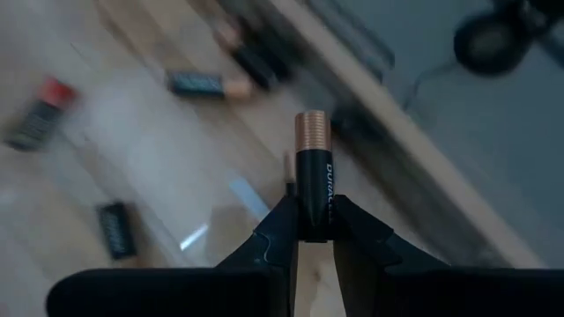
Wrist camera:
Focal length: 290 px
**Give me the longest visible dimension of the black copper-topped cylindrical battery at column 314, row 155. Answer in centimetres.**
4.8

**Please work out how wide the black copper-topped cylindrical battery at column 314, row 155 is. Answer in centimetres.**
1.3

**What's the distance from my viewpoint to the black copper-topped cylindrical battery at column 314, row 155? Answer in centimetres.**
10.2

